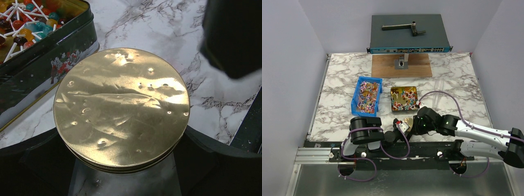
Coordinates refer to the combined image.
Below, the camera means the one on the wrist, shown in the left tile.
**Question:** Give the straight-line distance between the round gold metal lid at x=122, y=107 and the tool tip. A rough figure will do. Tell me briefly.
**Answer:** Straight-line range from the fingertips to the round gold metal lid at x=122, y=107: 0.06 m.

